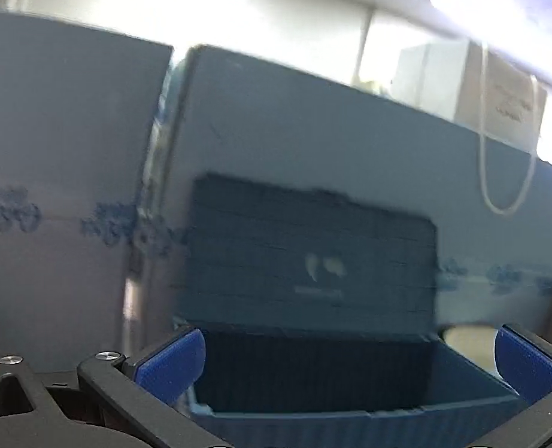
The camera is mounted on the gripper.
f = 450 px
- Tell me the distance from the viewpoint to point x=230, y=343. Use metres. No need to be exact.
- 0.29 metres.
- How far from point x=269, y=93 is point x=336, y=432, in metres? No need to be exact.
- 0.22 metres.
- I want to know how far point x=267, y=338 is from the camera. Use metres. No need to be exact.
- 0.30 metres.
